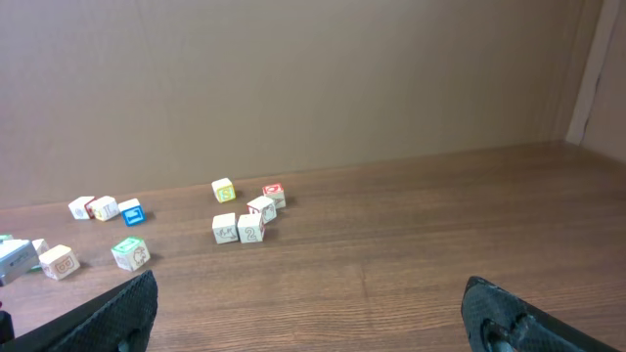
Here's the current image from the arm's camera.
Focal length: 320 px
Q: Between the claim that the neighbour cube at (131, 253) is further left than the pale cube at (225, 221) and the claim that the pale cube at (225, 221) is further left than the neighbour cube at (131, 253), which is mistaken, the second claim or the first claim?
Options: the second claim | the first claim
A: the second claim
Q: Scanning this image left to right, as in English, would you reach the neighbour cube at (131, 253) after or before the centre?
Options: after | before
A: before
